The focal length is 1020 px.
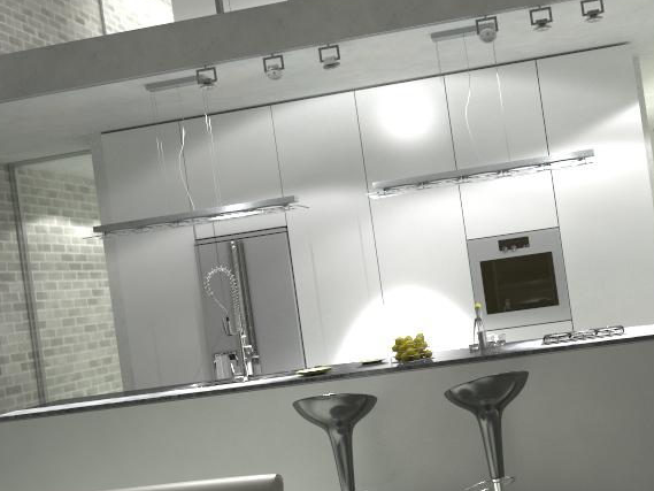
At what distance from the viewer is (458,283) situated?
766 cm

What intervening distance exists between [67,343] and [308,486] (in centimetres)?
389

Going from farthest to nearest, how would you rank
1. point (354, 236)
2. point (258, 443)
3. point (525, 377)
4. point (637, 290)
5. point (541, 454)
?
1. point (354, 236)
2. point (637, 290)
3. point (258, 443)
4. point (541, 454)
5. point (525, 377)

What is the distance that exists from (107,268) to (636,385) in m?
4.51

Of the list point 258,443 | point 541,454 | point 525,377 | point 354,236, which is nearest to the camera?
point 525,377

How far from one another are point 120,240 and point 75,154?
1236mm

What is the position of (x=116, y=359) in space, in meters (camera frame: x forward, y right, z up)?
(9.02, -1.82, -0.99)

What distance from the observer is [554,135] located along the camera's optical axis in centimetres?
751

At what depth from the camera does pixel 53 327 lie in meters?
9.17

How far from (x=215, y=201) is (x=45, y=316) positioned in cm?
214

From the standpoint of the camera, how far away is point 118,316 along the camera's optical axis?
8.32 meters

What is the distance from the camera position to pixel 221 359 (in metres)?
8.18

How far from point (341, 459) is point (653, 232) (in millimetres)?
3232

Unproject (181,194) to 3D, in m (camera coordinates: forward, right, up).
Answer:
(8.22, -1.15, 0.40)

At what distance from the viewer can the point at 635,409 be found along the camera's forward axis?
5.51 metres

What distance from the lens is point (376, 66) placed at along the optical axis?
7.22 meters

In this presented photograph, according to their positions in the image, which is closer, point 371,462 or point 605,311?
point 371,462

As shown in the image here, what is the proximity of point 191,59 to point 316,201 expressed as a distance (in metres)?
1.76

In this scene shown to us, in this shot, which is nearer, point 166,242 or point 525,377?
point 525,377

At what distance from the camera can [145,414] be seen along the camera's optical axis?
20.4 ft

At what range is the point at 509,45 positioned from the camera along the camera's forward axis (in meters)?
7.08

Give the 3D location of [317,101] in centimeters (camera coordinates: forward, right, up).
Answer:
(795, -7, 111)

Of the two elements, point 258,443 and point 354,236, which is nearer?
point 258,443
